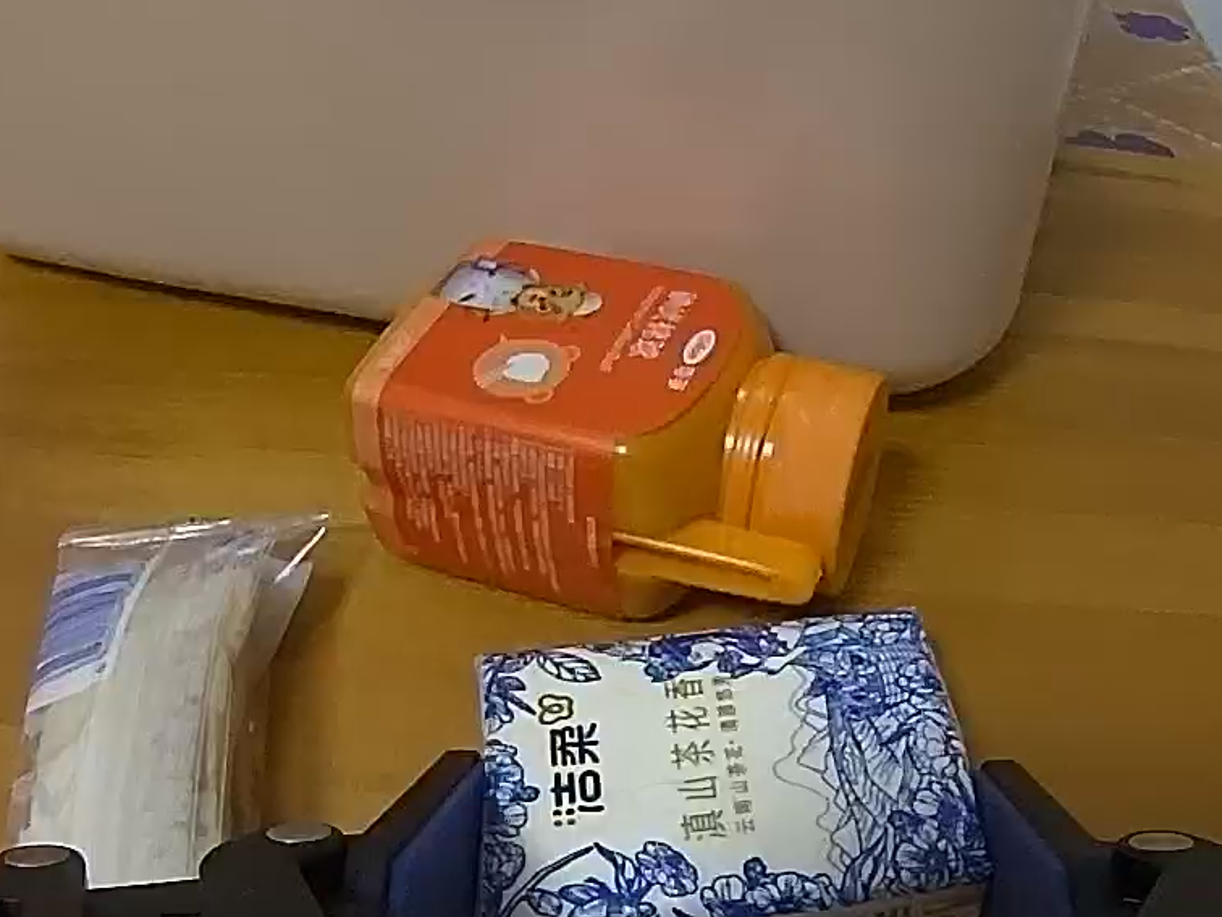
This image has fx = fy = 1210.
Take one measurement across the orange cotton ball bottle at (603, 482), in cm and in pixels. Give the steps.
True span ≈ 5.8 cm
Endpoints: (581, 607), (643, 263)
Apparent span = √((643 - 581)² + (607 - 263)²) = 350 px
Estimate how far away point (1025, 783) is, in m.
0.129
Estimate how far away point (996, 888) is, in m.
0.122
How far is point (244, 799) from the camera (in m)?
0.158
